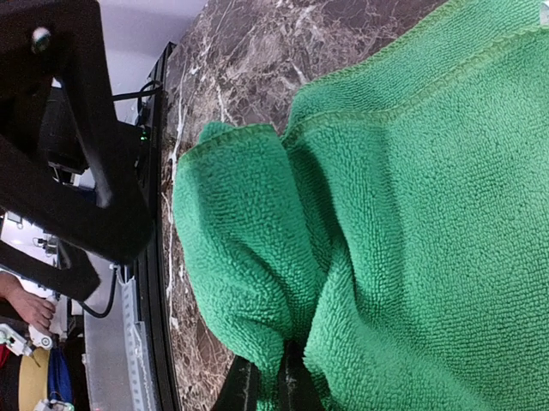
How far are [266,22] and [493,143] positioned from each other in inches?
7.48

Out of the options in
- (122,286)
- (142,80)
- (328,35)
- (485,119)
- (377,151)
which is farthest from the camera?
(142,80)

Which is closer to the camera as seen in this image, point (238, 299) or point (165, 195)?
point (238, 299)

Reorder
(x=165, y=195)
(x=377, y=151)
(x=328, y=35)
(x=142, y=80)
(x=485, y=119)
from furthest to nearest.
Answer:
1. (x=142, y=80)
2. (x=165, y=195)
3. (x=328, y=35)
4. (x=377, y=151)
5. (x=485, y=119)

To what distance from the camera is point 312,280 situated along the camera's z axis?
8.4cm

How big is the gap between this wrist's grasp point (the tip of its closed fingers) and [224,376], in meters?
0.08

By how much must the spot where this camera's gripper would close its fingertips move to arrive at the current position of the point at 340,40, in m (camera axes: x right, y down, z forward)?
(0.038, -0.139, 0.040)

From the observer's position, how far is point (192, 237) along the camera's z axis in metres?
0.08

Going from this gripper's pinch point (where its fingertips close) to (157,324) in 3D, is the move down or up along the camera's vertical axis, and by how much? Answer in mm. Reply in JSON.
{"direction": "down", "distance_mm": 54}

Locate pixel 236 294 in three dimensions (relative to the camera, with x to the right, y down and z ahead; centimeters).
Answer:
(-0.8, 2.4, 7.9)

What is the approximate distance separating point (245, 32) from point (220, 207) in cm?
19.7

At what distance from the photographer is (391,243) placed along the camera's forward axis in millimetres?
80

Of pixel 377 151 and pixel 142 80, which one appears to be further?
pixel 142 80

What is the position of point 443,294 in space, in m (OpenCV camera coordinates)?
(0.048, 0.024, 0.068)

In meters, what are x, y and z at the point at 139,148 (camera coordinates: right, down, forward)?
(-0.143, -0.065, 0.306)

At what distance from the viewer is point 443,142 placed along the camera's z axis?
0.245ft

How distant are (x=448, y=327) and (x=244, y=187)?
6.9 centimetres

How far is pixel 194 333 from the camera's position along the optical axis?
0.19 meters

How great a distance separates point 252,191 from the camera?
0.08 meters

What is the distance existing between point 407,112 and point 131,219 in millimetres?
89

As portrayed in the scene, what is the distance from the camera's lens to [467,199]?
0.07 m

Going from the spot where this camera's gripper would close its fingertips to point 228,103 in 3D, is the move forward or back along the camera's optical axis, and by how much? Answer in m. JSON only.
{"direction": "forward", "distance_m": 0.114}

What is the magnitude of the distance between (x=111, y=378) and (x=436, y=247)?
43.5 centimetres

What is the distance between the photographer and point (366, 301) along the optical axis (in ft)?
0.26

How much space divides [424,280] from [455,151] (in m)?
0.04

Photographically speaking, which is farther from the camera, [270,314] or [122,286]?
[122,286]

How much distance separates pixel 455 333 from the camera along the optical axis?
6.2 cm
